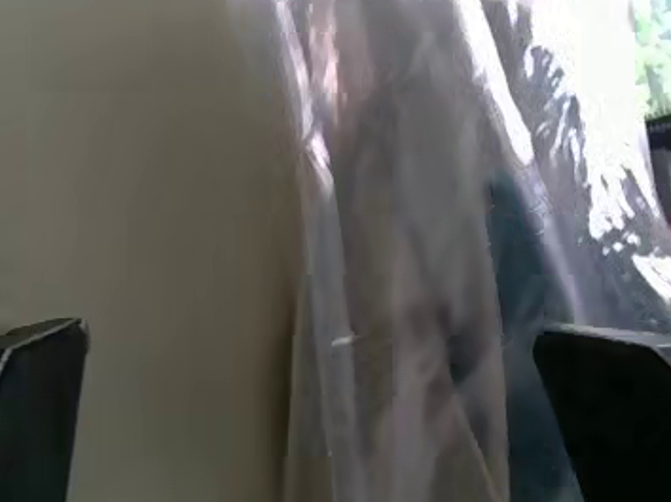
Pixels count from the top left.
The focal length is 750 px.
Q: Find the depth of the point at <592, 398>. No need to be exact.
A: 9 centimetres
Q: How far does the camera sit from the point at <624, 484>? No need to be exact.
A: 8 centimetres
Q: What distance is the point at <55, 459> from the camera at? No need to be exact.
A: 8 centimetres
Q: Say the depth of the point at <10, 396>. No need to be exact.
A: 7 centimetres
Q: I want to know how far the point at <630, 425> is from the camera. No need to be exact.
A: 8 centimetres
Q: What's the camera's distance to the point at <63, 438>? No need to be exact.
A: 9 centimetres
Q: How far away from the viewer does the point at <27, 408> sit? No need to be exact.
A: 7 centimetres
